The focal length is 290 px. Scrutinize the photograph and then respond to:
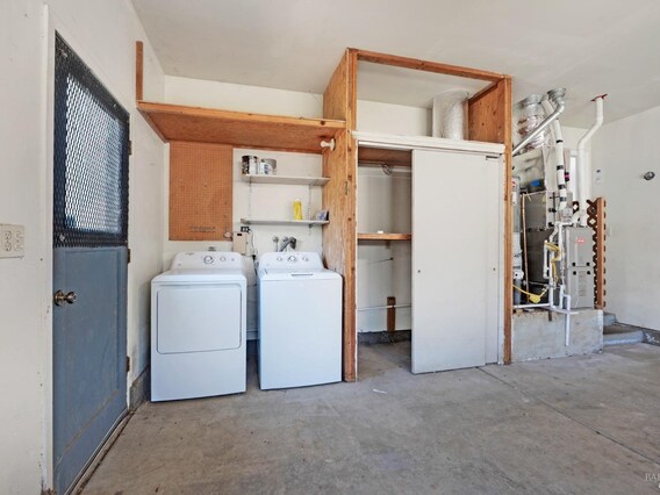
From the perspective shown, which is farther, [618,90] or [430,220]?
[618,90]

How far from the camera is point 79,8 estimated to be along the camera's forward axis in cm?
136

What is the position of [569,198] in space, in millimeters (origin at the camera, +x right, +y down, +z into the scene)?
(2687, -556, 3476)

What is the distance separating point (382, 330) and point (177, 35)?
11.5 feet

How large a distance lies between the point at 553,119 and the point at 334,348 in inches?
130

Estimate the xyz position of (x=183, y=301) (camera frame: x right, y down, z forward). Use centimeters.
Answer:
(-107, 39, 207)

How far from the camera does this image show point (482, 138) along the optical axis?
3.16 metres

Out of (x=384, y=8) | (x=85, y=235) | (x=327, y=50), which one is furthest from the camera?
(x=327, y=50)

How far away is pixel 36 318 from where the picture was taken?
3.52 feet

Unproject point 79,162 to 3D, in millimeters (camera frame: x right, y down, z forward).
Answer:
(-1246, -424, 1389)

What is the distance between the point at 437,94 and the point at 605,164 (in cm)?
280

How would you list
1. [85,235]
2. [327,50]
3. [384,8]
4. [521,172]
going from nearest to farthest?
[85,235], [384,8], [327,50], [521,172]

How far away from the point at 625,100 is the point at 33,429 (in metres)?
5.65

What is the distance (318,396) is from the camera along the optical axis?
2.26 metres

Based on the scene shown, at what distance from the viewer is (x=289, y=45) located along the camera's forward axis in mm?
2422

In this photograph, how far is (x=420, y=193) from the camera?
270 cm

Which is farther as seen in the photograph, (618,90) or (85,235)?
(618,90)

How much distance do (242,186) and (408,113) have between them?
2129 millimetres

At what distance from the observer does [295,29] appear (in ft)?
7.36

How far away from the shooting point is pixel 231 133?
2656mm

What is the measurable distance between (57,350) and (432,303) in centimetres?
260

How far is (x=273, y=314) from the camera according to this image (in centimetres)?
231

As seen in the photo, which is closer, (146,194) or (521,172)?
(146,194)
